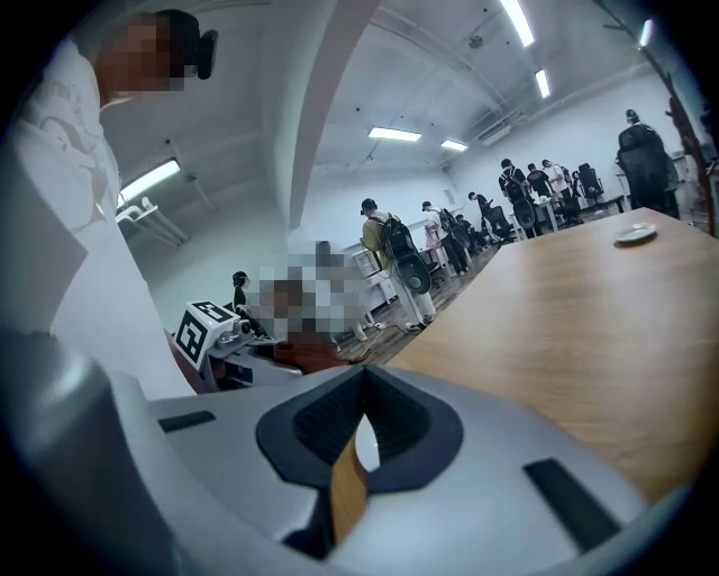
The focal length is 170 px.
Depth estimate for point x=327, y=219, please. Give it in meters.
2.90

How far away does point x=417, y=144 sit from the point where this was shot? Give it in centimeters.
307

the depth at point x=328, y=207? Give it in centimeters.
292

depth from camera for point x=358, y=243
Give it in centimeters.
311

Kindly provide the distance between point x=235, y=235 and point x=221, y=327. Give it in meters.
2.98

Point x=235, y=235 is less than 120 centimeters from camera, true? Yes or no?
No.

